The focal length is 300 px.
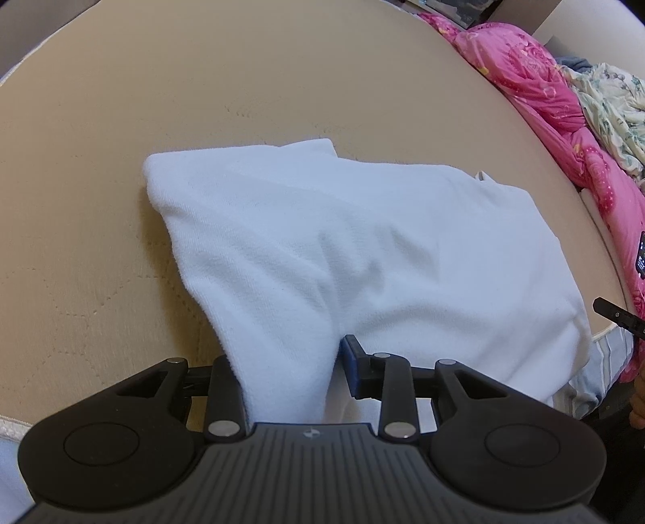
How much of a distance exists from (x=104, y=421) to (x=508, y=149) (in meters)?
0.679

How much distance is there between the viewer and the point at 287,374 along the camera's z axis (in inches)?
4.36

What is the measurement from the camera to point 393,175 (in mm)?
223

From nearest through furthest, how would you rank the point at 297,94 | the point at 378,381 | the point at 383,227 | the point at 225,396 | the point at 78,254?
the point at 225,396 → the point at 378,381 → the point at 78,254 → the point at 383,227 → the point at 297,94

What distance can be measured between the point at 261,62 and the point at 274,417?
1.086 ft

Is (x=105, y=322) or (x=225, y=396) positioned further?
(x=105, y=322)

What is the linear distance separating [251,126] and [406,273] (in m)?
0.159

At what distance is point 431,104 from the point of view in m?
0.398

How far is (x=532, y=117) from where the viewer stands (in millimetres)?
821

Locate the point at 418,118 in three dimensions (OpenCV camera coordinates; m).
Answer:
(0.132, -0.204, 0.342)

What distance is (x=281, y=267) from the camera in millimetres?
132

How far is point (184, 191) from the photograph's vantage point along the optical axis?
13.5cm

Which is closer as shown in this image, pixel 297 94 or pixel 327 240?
pixel 327 240

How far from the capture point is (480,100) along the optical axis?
1.934 ft

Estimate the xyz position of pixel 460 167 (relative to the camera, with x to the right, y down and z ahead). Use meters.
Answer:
(0.175, -0.132, 0.325)

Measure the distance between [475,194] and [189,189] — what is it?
0.259 meters

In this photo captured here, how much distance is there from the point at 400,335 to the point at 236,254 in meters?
0.099

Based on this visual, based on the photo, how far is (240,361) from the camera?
102mm

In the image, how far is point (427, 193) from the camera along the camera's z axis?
22.8 centimetres

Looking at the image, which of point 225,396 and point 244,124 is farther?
point 244,124

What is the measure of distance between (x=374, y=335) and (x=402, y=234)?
0.066 metres

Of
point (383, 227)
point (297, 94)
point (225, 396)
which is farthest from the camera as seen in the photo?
point (297, 94)

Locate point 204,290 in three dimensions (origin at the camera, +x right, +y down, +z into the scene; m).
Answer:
(-0.044, 0.005, 0.116)
